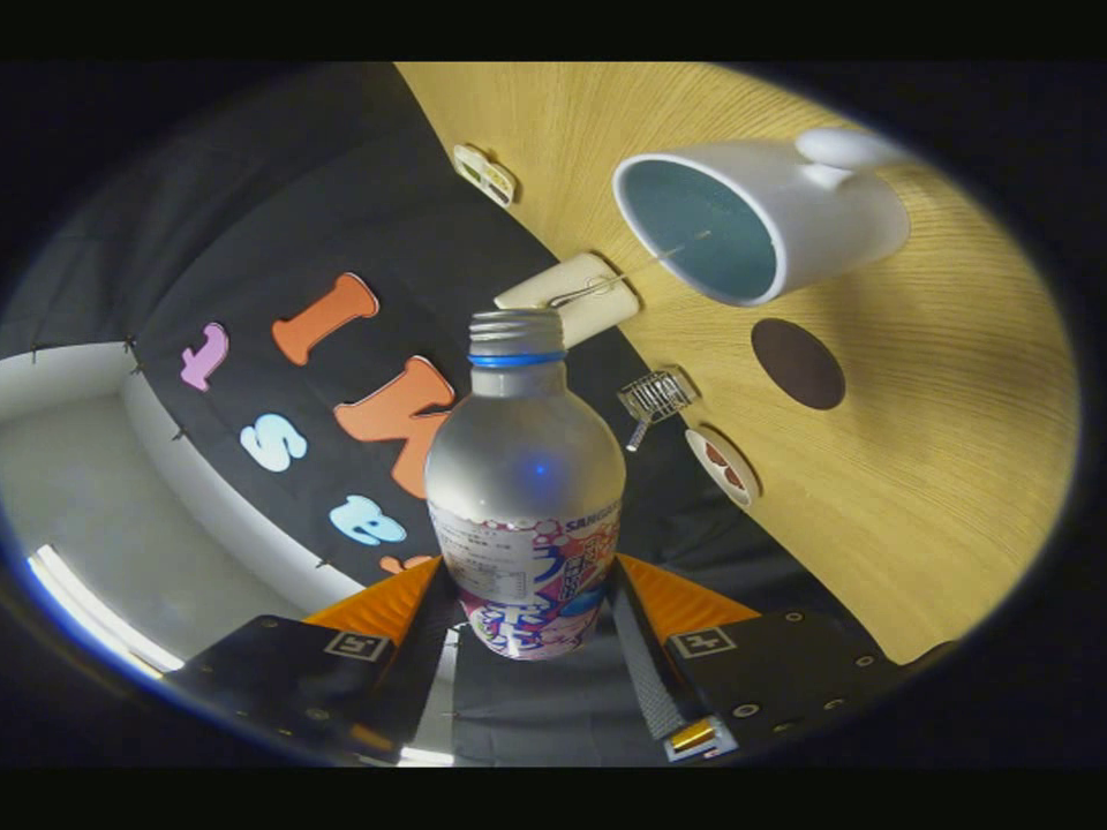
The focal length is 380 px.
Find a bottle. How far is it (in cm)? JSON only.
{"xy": [527, 474], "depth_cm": 9.6}
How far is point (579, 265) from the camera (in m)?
0.398
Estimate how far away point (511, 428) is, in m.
0.100
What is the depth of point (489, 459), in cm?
9.8
